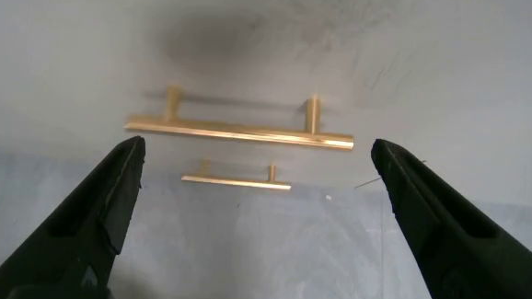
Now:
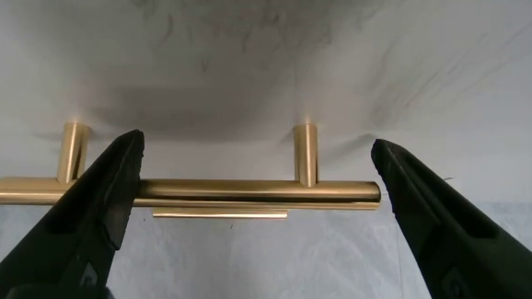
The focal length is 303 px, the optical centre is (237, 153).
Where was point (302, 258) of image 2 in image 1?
[297, 238]
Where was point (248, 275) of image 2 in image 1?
[250, 248]
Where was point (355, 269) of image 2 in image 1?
[343, 251]
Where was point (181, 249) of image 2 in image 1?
[193, 221]
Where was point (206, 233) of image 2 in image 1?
[216, 208]
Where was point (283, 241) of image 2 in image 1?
[282, 222]
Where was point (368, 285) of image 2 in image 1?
[353, 266]
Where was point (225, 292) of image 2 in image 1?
[228, 260]
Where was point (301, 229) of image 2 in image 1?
[299, 213]
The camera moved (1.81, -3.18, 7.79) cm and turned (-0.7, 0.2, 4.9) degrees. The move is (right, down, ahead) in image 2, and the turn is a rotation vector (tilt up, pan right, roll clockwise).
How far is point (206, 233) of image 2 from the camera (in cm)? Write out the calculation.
In image 1: (216, 208)
Lens distortion: small
Corrected for the turn = (216, 208) rotated by (0.7, -0.2, -4.9) degrees = (220, 206)
Parallax in y = 206 - 233 = -27 px
Pixels from centre = 206 - 153 = 53 px
Depth = (focal length * move down - pixels from centre * move ahead) / parallax = (303 * (-3.18) - 53 * 7.79) / (-27) = (-963.54 - 412.87) / (-27) = -1376.41 / (-27) = 51.0 cm
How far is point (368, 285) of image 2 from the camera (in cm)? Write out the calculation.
In image 1: (353, 266)
Lens distortion: small
Corrected for the turn = (353, 266) rotated by (0.7, -0.2, -4.9) degrees = (360, 251)
Parallax in y = 251 - 285 = -34 px
Pixels from centre = 251 - 153 = 98 px
Depth = (focal length * move down - pixels from centre * move ahead) / parallax = (303 * (-3.18) - 98 * 7.79) / (-34) = (-963.54 - 763.42) / (-34) = -1726.96 / (-34) = 50.8 cm
